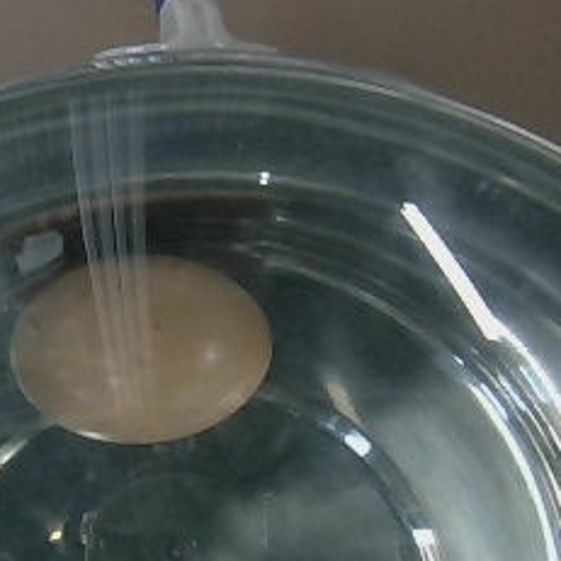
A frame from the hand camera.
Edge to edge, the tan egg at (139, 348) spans 0.060 metres.
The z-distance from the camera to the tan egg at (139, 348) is 0.255 metres.
